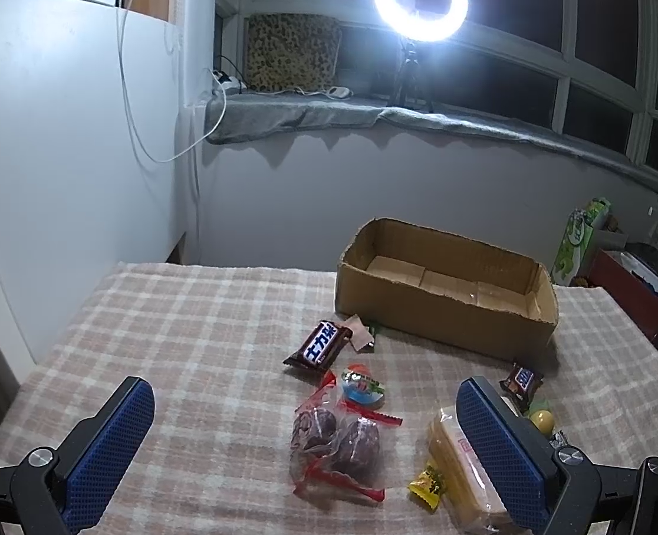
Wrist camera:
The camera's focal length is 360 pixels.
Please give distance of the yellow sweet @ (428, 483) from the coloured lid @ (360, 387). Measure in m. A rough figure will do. ~0.10 m
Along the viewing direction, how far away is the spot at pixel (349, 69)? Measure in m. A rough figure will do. ~1.27 m
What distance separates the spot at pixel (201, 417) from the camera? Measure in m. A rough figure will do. ~0.27 m
